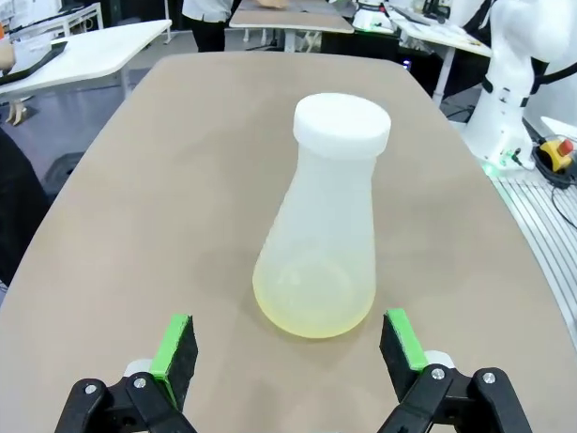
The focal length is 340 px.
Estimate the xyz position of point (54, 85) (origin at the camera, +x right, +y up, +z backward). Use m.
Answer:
(-0.656, 0.372, -0.747)

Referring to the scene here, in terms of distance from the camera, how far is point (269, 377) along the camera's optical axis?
0.234m

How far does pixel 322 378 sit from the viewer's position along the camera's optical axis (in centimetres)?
23.5

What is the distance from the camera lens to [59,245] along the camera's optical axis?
0.308 metres

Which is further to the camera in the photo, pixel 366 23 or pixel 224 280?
pixel 366 23

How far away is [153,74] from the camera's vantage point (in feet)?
2.129

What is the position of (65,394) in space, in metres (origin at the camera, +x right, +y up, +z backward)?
(-0.178, -0.139, -0.202)

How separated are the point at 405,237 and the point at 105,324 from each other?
0.994ft

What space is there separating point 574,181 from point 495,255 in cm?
69.8

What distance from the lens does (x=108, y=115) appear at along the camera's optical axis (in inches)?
93.16

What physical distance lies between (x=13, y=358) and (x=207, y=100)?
18.90 inches

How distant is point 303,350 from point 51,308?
235 mm

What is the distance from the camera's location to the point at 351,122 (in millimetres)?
161

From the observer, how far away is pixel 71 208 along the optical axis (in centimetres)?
35.0

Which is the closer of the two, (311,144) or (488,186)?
(311,144)

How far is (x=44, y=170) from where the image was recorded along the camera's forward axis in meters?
1.852

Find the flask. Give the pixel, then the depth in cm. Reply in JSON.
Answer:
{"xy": [322, 239], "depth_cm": 19.2}

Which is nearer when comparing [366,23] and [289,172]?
[289,172]
